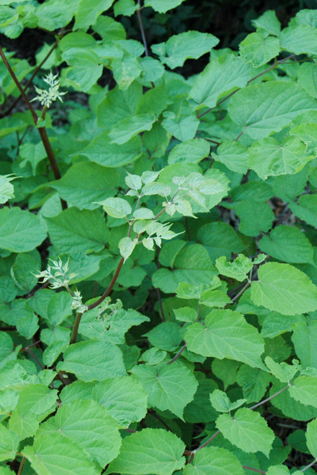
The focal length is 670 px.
### How far away does the small green leaflet at <226, 338> sit from the point where this was shot (feet)?
Approx. 3.5ft

### How far away does the large green leaf at <86, 429> sit from the point where this was shot (feet)?
Approx. 3.0ft

### How far away does the green leaf at <268, 107> sit from the point where this was shot (feet)?
Approx. 4.1ft

### How far away does the point at <72, 174> sit from the point where this was shot (feet)?
Approx. 4.4ft

### How far away does the point at <253, 153> sit from the point where this was shot (feet)?
Approx. 3.8ft

### How far away does the point at <147, 68> sit from the point where this was shot (feet)?
Approx. 4.3ft

